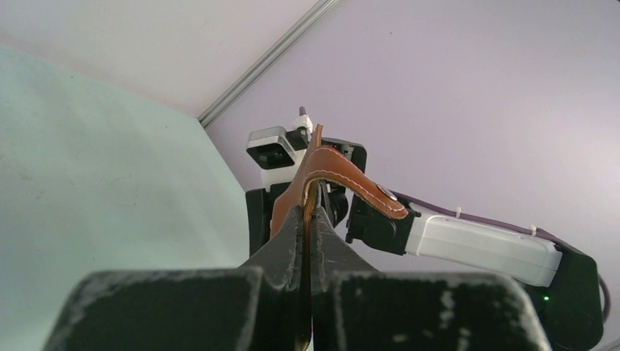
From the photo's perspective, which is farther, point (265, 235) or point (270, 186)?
point (270, 186)

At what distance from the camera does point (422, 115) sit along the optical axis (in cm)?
77.4

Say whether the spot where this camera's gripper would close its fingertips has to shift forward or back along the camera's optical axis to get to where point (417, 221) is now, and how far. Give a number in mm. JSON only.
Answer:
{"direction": "forward", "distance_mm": 225}

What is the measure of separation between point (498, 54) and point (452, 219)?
556mm

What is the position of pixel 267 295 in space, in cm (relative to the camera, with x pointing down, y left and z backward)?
(1.5, 0.6, -4.0)

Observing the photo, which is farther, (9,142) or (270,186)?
(9,142)

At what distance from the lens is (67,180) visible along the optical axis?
16.22 inches

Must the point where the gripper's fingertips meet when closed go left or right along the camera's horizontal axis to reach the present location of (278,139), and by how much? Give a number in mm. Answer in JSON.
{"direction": "left", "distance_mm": 31}

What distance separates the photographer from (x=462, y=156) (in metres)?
0.739

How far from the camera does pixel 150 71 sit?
69.5cm

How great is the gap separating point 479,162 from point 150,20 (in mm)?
764

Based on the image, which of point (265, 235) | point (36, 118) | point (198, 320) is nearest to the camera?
point (198, 320)

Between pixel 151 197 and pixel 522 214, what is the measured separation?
0.759 m

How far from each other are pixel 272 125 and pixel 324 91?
0.574ft

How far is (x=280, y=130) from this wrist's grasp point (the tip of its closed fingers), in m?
0.181

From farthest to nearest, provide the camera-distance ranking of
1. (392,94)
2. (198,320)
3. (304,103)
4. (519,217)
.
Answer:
(304,103), (392,94), (519,217), (198,320)

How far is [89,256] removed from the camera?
1.206 feet

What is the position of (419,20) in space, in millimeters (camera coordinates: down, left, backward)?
(-397, -274, -794)

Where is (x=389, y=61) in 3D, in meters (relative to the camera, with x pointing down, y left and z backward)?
(-0.297, -0.201, -0.808)

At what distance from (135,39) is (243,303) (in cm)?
73.1

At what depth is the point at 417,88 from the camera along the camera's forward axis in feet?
2.565

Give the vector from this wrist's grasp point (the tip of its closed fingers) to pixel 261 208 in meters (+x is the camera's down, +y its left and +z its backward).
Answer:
(0.015, 0.049, -0.169)

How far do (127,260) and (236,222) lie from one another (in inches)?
11.73

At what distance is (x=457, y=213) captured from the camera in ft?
1.360

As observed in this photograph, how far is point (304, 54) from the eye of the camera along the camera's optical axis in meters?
0.882

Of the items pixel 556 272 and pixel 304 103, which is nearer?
pixel 556 272

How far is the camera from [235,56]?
2.714ft
